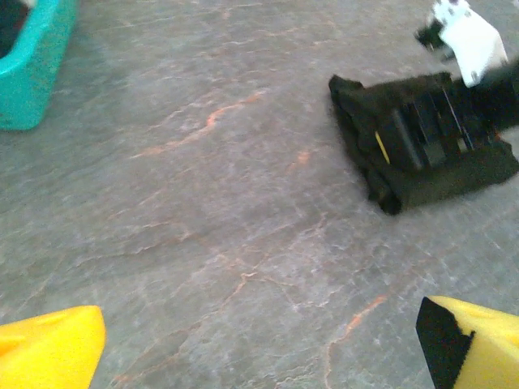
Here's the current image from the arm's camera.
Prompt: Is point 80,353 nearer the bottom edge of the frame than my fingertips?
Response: yes

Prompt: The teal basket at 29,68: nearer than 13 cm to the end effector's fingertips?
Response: no

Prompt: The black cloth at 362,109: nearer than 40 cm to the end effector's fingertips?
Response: yes

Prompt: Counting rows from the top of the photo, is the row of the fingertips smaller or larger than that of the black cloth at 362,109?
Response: larger

